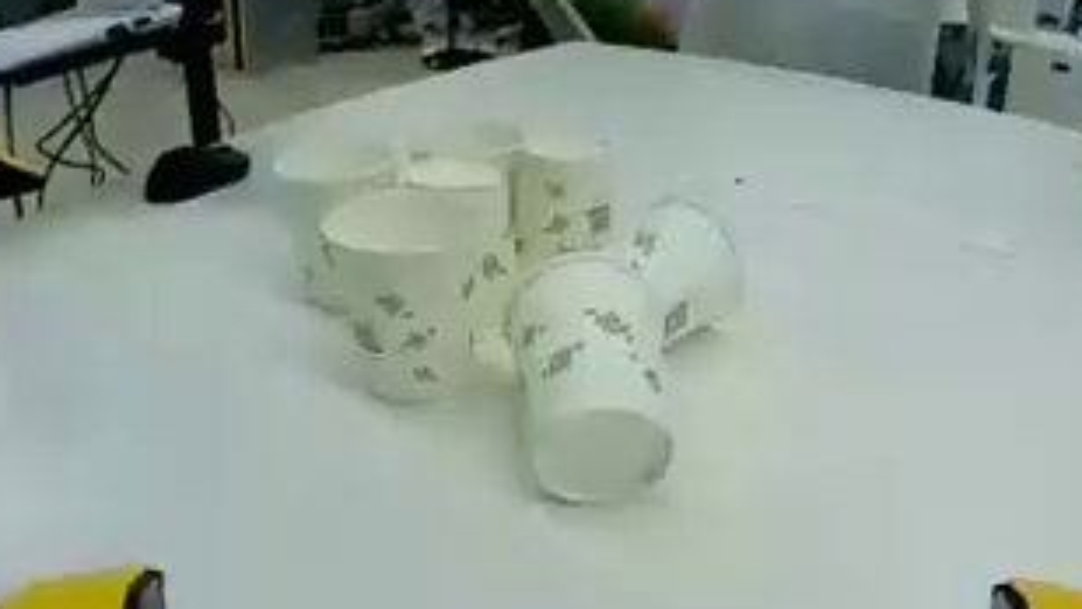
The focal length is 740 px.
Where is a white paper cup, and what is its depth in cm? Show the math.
Location: (586, 337)
Edges: (573, 261), (606, 500)
Span in pixels = sqrt((606 - 573)**2 + (500 - 261)**2) = 241 px
Physical span ~ 10.0 cm
Distance = focal length * physical span / span in pixels = 740 * 10.0 / 241 = 30.7 cm
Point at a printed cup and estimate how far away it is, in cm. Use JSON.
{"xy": [562, 173], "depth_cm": 40.8}
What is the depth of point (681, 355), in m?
0.380
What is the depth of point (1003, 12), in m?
2.500
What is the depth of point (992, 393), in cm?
34.3
